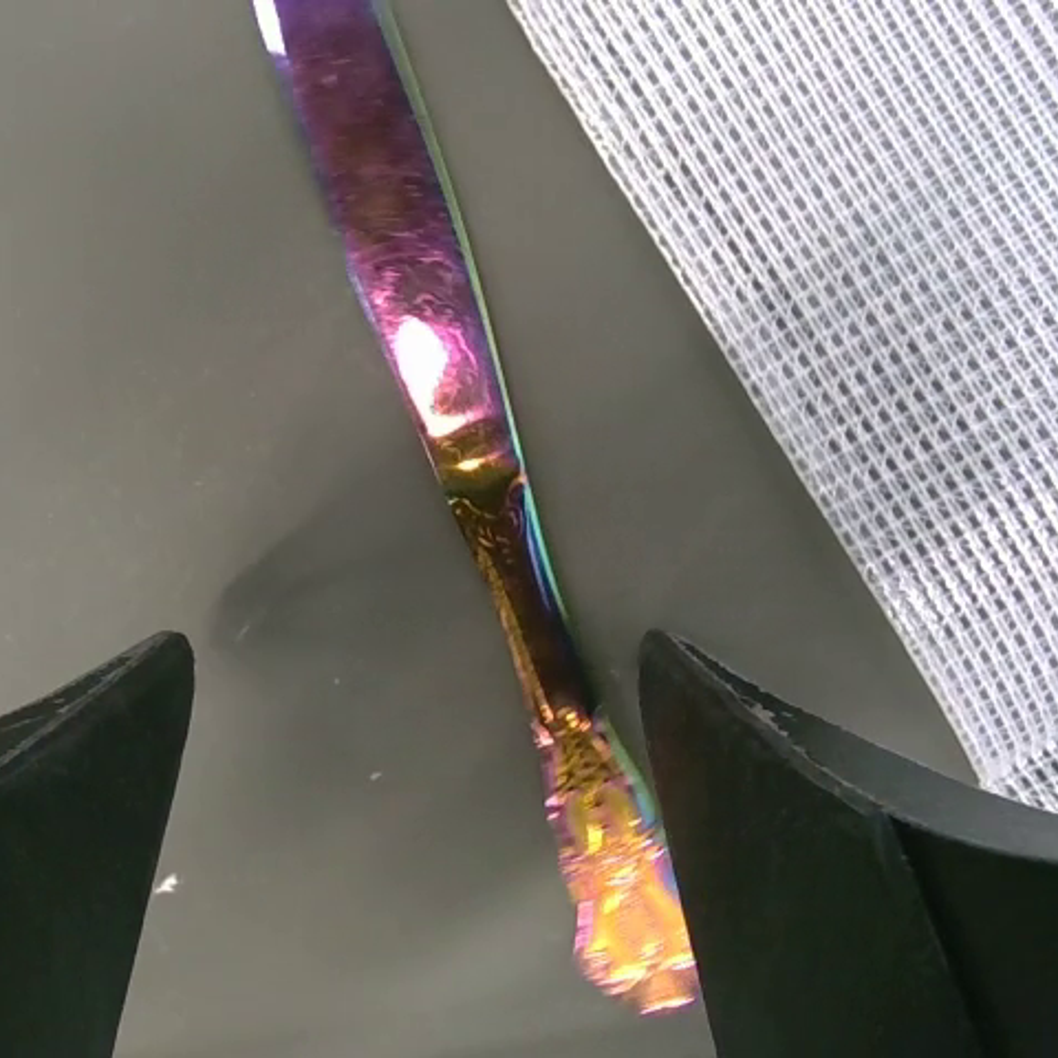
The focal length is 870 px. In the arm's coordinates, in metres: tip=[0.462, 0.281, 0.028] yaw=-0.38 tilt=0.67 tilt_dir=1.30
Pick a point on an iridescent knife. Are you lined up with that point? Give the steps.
Iridescent knife: at (338, 56)
Spot straight below the gripper: (415, 641)
Offset right in the image ≈ -0.012 m
Offset up in the image ≈ 0.095 m
Image right, in the arm's axes = (cos(yaw), sin(yaw)) = (cos(-0.38), sin(-0.38)) = (0.929, -0.371)
Image up, in the arm's axes = (-sin(yaw), cos(yaw)) = (0.371, 0.929)
Move = offset right * image right + offset up * image up = -0.012 * (0.929, -0.371) + 0.095 * (0.371, 0.929) = (0.024, 0.093) m
Target = tip + move = (0.462, 0.281) + (0.024, 0.093) = (0.486, 0.374) m
Length of the move = sqrt(0.024^2 + 0.093^2) = 0.096 m
Lined up (within 0.02 m)? 0.096 >= 0.02, so no
